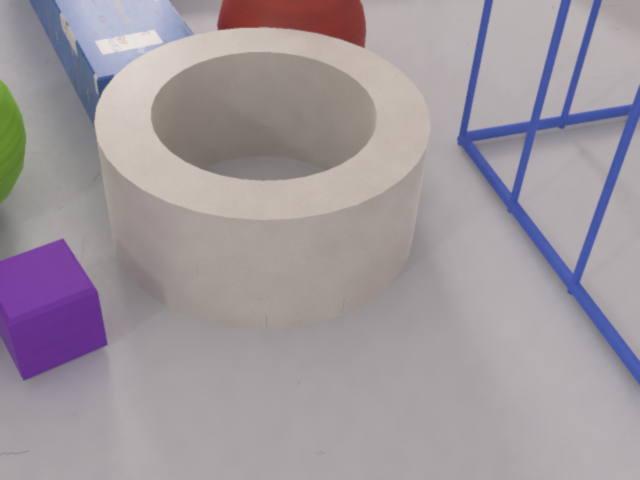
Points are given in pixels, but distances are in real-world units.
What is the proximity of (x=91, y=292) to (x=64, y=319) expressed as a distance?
0.037 feet

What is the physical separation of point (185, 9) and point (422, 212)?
0.612 ft

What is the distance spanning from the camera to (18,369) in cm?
25.9

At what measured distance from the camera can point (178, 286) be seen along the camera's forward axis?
275 millimetres

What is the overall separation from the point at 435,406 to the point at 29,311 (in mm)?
123

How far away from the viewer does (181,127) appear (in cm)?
31.8

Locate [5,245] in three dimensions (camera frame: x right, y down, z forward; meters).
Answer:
(-0.112, 0.002, 0.304)

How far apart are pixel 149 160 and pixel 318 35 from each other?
9.7cm

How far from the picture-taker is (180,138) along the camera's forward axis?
1.053 feet

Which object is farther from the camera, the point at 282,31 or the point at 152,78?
the point at 282,31

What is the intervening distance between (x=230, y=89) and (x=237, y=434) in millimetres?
136

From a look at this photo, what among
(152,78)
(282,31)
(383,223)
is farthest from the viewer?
(282,31)

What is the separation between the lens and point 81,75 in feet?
1.147

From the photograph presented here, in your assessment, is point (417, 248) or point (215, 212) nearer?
point (215, 212)

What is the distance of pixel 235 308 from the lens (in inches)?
10.78

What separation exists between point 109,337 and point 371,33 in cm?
22.4

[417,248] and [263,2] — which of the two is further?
[263,2]

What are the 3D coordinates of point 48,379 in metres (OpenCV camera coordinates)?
(-0.083, 0.043, 0.261)

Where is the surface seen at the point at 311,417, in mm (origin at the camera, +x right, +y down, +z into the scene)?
(-3, 53, 256)

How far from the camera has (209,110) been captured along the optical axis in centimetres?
32.5

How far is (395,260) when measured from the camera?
293 millimetres

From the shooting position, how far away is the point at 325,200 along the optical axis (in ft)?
0.838

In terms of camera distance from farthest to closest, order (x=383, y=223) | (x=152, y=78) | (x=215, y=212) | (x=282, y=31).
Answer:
(x=282, y=31), (x=152, y=78), (x=383, y=223), (x=215, y=212)
